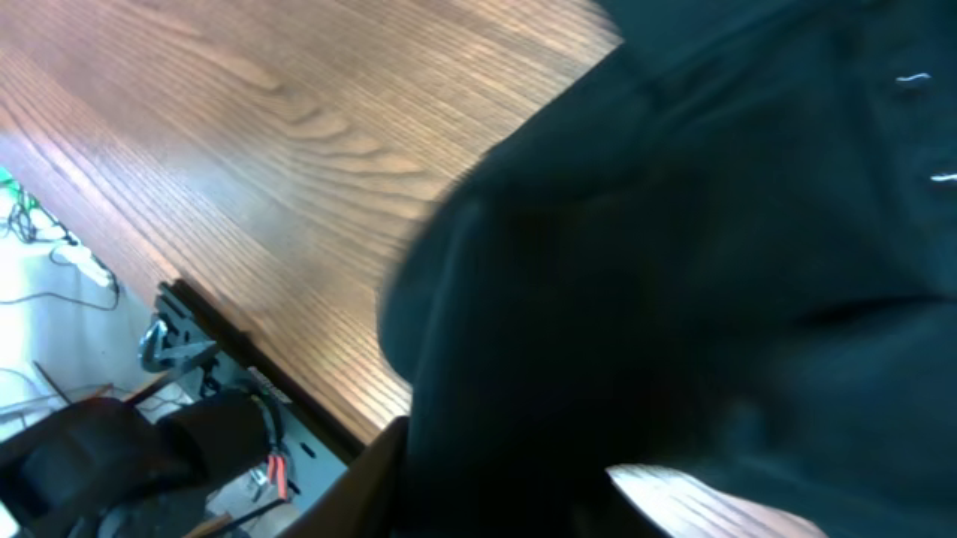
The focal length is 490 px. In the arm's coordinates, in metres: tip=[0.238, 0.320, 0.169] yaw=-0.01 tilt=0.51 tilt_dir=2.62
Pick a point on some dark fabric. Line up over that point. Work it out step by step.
Dark fabric: pixel (669, 305)
Spot straight below the gripper: (622, 283)
Error right in the picture ≈ 0.022 m
Error up in the picture ≈ -0.010 m
Picture right, in the arm's axes = (cos(yaw), sin(yaw)) = (cos(-0.01), sin(-0.01)) = (1.000, -0.010)
Picture up, in the arm's axes = (-sin(yaw), cos(yaw)) = (0.010, 1.000)
Move = error right · picture right + error up · picture up = 0.022 · (1.000, -0.010) + (-0.010) · (0.010, 1.000) = (0.022, -0.010) m
Target = tip + move = (0.238, 0.320) + (0.022, -0.010) = (0.260, 0.310) m
Length of the move = √(0.022² + (-0.010)²) = 0.024 m
Already lined up (within 0.02 m)? 0.024 ≥ 0.02, so no
